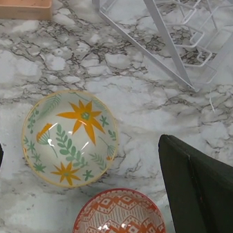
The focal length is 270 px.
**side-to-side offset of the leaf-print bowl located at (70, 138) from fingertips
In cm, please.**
Left: 2.3 centimetres.

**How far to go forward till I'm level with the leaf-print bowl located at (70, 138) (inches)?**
5.2 inches.

